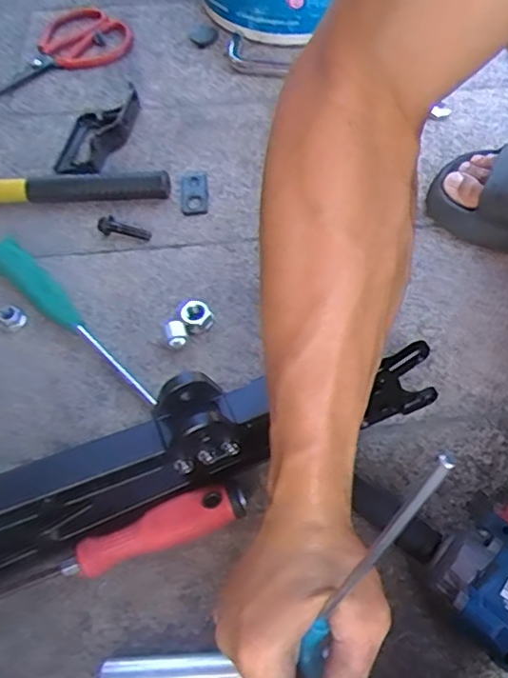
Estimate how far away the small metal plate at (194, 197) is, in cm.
61.8
